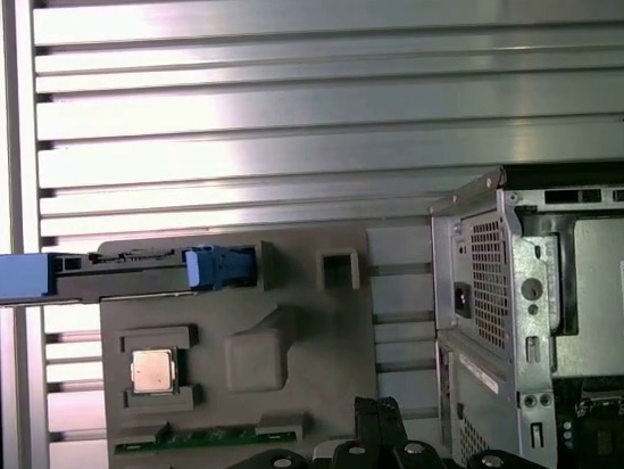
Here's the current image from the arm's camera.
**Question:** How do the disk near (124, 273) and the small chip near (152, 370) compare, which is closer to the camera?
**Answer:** the disk

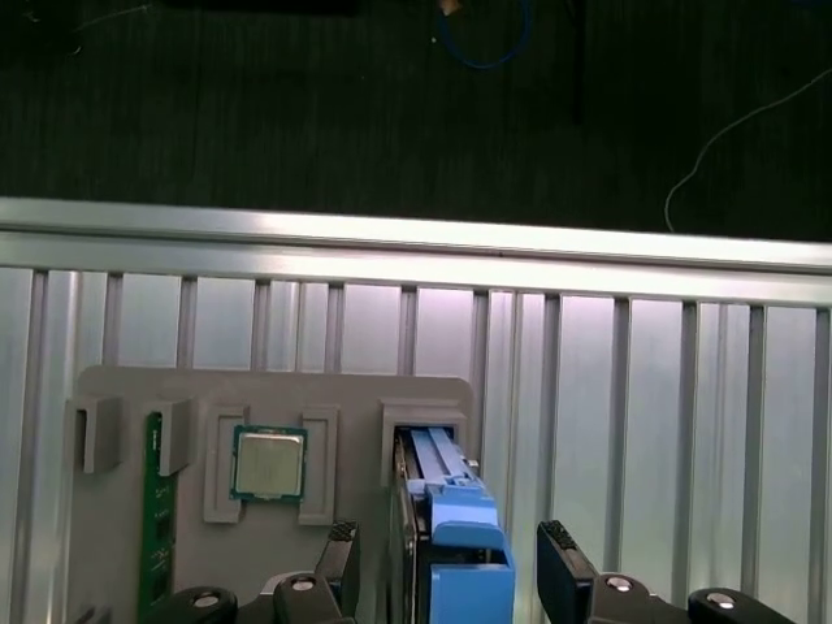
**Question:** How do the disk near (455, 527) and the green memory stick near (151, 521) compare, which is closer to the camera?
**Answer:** the disk

